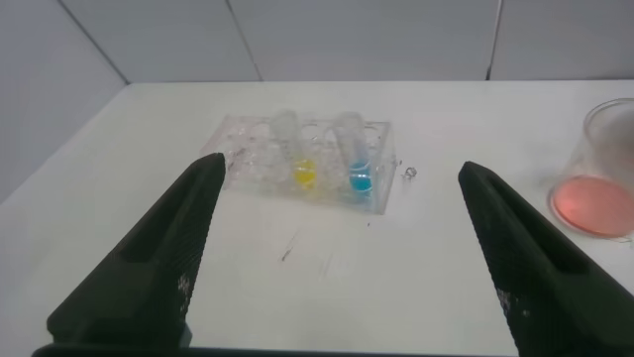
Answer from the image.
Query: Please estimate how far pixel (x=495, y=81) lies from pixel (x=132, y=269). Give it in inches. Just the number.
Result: 20.9
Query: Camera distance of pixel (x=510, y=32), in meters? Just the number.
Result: 0.414
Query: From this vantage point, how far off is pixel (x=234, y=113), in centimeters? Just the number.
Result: 59.1
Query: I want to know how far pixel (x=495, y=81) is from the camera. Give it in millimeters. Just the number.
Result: 471
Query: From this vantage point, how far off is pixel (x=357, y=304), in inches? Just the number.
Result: 12.9
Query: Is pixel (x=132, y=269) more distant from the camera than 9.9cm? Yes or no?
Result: No
